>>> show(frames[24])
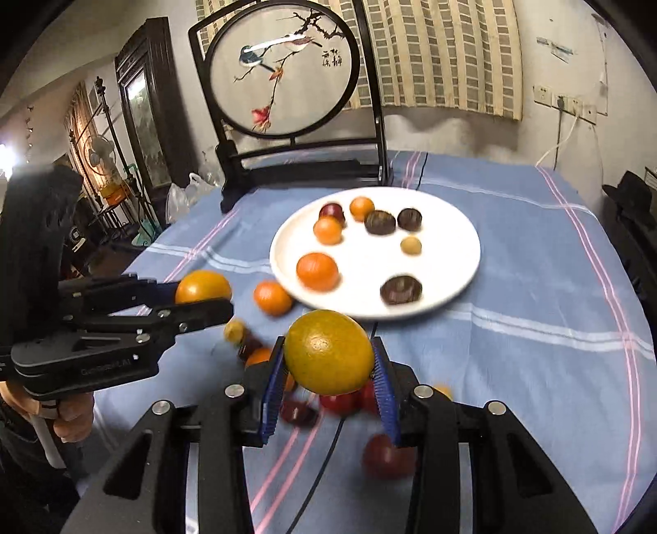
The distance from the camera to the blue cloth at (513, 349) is nineteen centimetres.
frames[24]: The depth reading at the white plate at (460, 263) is twenty-six centimetres.
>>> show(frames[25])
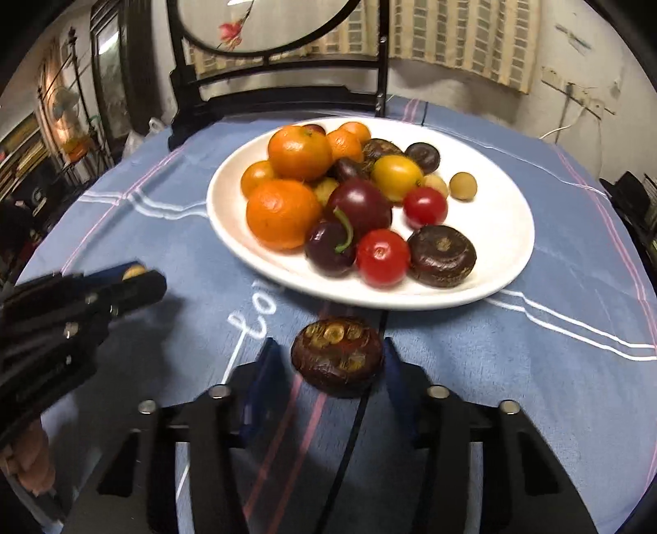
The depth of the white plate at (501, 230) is sixteen centimetres.
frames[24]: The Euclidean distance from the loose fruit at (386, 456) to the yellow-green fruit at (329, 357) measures nine centimetres.
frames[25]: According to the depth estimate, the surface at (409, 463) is nine centimetres from the camera.
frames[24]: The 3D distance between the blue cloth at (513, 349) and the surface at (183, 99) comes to one hundred eighty-seven centimetres.
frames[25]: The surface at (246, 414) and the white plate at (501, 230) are nineteen centimetres apart.
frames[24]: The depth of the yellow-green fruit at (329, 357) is ten centimetres.
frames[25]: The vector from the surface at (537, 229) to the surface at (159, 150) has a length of fifty-five centimetres.
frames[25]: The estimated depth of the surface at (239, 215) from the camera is sixteen centimetres.
